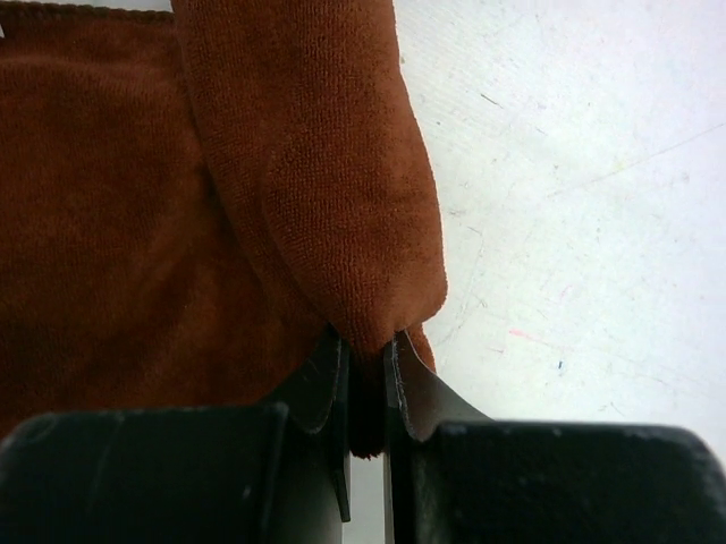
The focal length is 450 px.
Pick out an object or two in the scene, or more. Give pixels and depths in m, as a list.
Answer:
- rust-brown towel (318,170): 0.132 m

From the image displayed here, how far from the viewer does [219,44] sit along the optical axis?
0.457 feet

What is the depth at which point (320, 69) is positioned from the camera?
0.134 meters

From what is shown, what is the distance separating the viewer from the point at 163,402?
16.0cm

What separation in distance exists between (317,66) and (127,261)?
92 millimetres

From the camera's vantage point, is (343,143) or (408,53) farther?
(408,53)

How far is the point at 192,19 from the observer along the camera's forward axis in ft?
0.457

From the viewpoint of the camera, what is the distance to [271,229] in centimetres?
13.4

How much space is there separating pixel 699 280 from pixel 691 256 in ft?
0.057

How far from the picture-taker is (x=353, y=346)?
0.119 metres

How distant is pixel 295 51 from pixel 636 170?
0.705 feet

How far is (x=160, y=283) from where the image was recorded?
159 mm

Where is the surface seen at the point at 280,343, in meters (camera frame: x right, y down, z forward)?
(-0.032, 0.023, 0.156)

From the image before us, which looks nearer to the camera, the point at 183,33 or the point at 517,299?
the point at 183,33

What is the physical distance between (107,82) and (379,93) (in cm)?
8.9

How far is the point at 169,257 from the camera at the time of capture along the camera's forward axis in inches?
6.25

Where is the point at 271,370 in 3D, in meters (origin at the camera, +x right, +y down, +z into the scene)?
(-0.036, 0.032, 0.158)

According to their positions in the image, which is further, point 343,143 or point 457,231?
point 457,231
